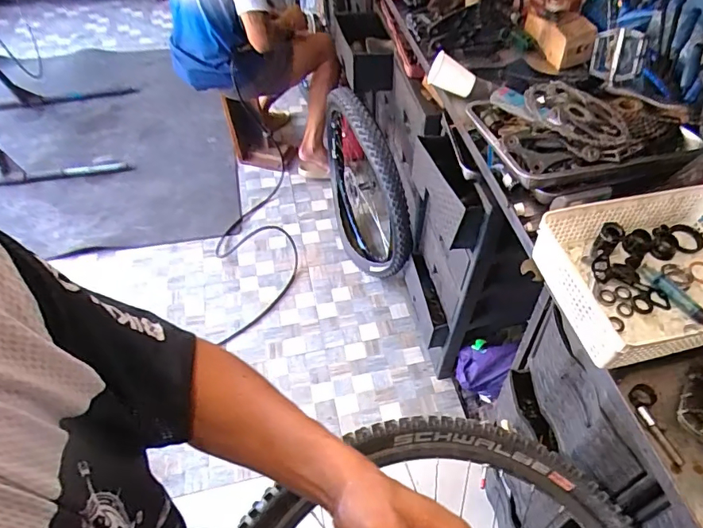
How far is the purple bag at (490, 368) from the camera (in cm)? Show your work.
Edges: (455, 370), (509, 370)
Physical size ≈ 15.9 cm
Size in the image = 509 - 455 = 54 px
Focal length ≈ 490 px
Distance = focal length × physical size / size in the image = 490 × 15.9 / 54 = 144.3 cm
